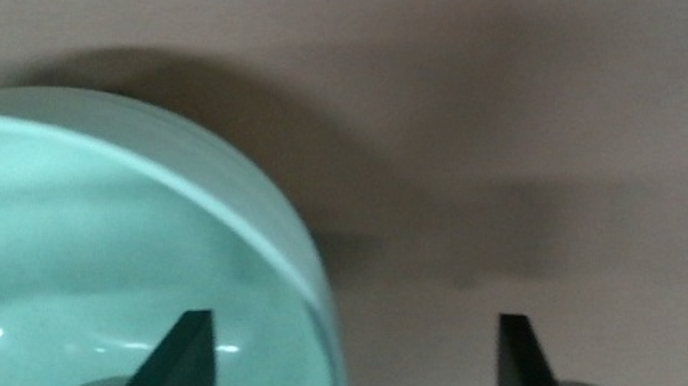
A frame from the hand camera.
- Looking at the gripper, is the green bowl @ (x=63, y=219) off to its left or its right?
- left
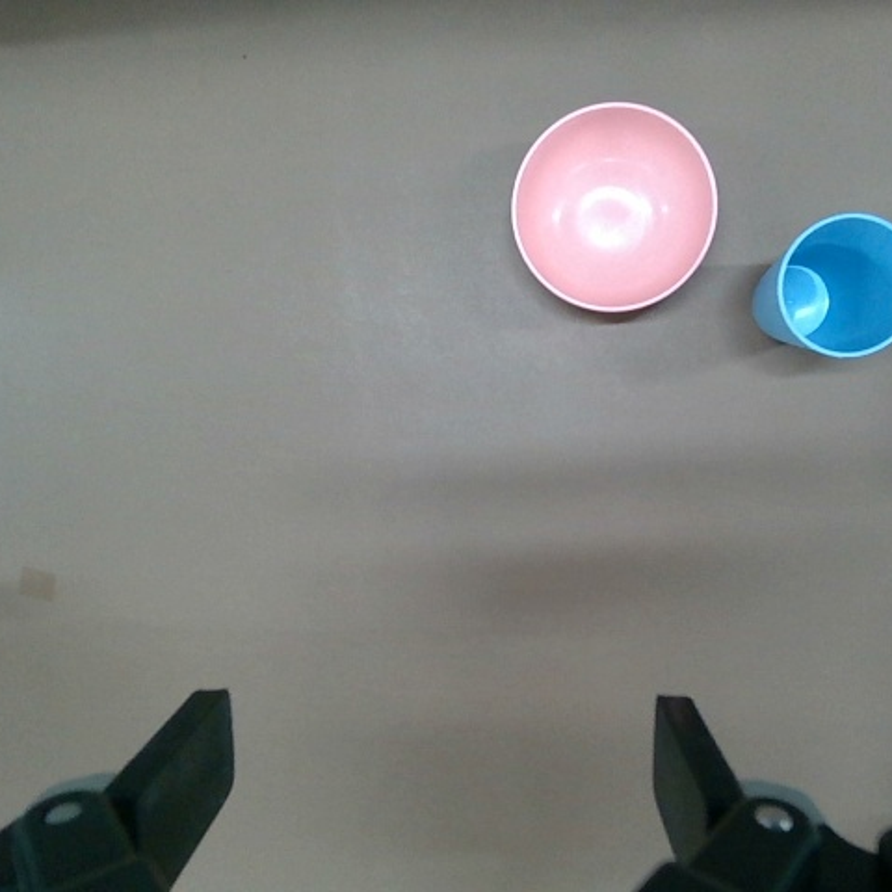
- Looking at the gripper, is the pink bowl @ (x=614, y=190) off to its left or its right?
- right
